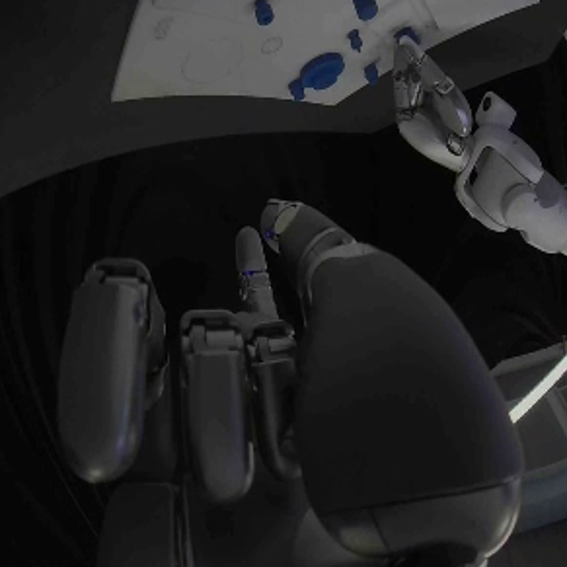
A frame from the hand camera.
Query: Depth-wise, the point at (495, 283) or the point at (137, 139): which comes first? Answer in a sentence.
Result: In this photo, of the point at (495, 283) and the point at (137, 139), the one closer to the camera is the point at (137, 139).
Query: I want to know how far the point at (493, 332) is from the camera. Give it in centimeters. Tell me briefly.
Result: The depth of the point at (493, 332) is 89.8 centimeters.
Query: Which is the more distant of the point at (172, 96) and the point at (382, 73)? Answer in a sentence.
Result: When the point at (172, 96) and the point at (382, 73) are compared by camera distance, the farther is the point at (382, 73).
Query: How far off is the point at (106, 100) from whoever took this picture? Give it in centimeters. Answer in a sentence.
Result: In this image, the depth of the point at (106, 100) is roughly 19.9 centimeters.
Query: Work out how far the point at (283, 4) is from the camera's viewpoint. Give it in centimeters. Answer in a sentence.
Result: The point at (283, 4) appears at a camera distance of 16.4 centimeters.
